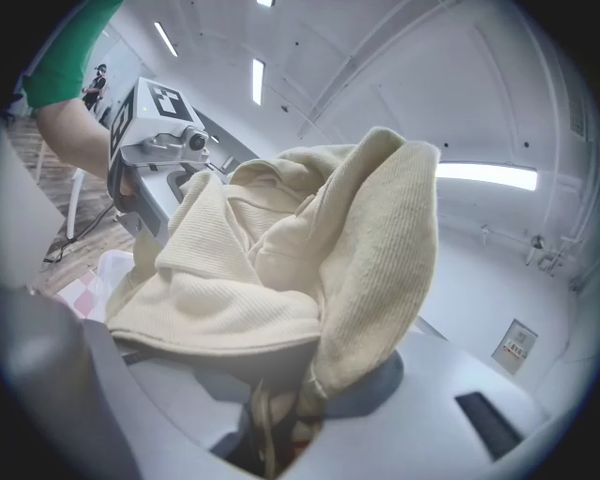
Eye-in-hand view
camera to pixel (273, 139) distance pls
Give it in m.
3.46 meters
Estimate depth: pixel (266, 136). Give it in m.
3.39 meters
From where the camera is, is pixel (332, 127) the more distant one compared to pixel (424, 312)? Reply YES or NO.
YES
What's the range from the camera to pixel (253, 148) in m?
3.44 meters
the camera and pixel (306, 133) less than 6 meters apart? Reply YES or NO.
YES
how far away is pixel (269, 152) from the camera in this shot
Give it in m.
3.57 meters
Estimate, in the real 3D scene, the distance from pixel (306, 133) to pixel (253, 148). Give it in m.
1.53 meters
